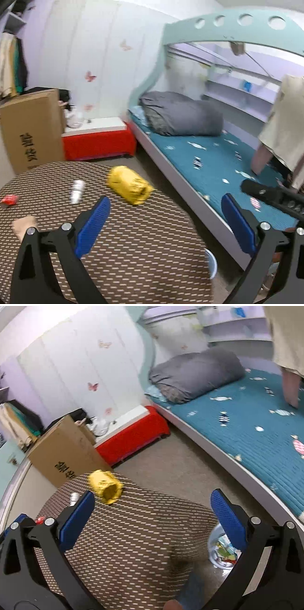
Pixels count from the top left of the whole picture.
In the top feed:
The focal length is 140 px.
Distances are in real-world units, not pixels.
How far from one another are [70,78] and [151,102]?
37.10 inches

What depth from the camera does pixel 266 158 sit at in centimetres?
80.0

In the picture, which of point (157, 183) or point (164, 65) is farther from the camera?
point (164, 65)

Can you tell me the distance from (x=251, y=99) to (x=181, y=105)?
3.017ft

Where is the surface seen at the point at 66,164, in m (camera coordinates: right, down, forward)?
(-0.261, 0.035, 0.380)

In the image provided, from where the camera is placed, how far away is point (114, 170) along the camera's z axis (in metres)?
0.326

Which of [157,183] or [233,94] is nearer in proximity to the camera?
[157,183]

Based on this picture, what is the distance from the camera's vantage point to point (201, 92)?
79.13 inches

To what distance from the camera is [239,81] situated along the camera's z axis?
4.834 feet

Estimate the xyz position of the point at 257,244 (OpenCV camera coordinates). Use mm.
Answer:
(55, 50, 49)

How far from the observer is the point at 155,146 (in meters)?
1.188

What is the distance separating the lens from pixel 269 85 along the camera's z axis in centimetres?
112.5

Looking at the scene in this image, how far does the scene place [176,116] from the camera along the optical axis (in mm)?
1281

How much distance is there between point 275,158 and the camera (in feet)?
3.366

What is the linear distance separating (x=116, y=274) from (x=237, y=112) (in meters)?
1.990

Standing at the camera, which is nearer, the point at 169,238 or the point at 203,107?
the point at 169,238

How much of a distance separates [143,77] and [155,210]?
1626 millimetres

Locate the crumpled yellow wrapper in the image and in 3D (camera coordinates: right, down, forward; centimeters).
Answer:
(128,184), at (-4.9, 6.9, 29.8)
